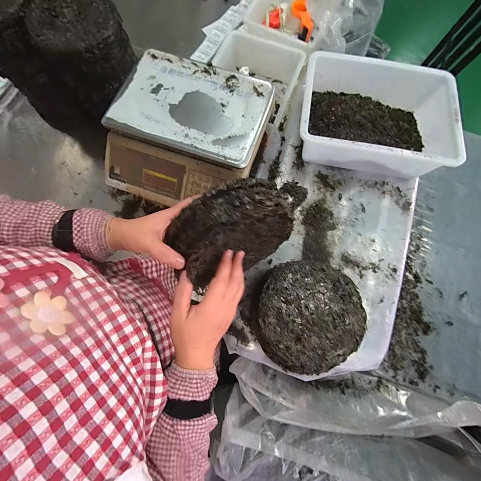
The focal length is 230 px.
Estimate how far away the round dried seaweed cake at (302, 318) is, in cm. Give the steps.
Edge pixels: (251, 318), (367, 318)
True size ≈ 23.7 cm
Size in the image = 367 - 251 = 116 px
Distance = focal length * true size / size in the image = 230 * 23.7 / 116 = 47.0 cm
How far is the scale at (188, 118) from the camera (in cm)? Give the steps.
Edge pixels: (105, 114), (256, 157)
True size ≈ 35.9 cm
Size in the image = sqrt((256 - 105)^2 + (157 - 114)^2) = 157 px
Distance = focal length * true size / size in the image = 230 * 35.9 / 157 = 52.6 cm
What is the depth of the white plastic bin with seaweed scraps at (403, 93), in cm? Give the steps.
Edge pixels: (301, 114), (461, 115)
True size ≈ 40.5 cm
Size in the image = sqrt((461 - 301)^2 + (115 - 114)^2) = 160 px
Distance = focal length * true size / size in the image = 230 * 40.5 / 160 = 58.2 cm
